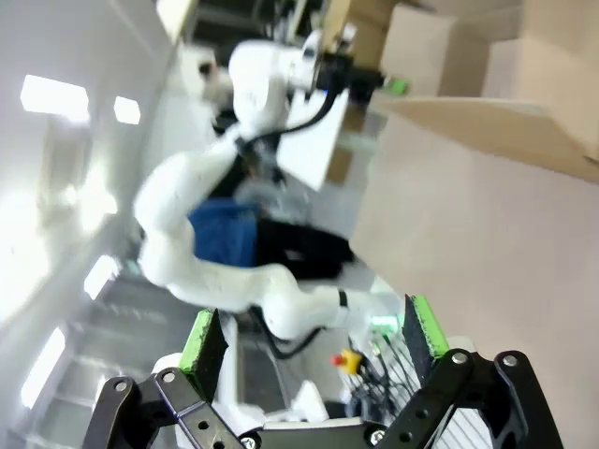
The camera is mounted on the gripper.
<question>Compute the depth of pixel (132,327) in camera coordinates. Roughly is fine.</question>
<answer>Roughly 3.7 meters.</answer>
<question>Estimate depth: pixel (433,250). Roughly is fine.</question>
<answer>Roughly 0.7 meters.</answer>
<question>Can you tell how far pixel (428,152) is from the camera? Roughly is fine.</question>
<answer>Roughly 0.8 meters.</answer>
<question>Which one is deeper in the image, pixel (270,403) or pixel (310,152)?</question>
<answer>Pixel (270,403).</answer>
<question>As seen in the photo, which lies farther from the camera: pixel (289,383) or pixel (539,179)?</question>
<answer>Pixel (289,383).</answer>
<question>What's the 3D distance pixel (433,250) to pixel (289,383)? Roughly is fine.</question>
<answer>Roughly 3.0 meters.</answer>
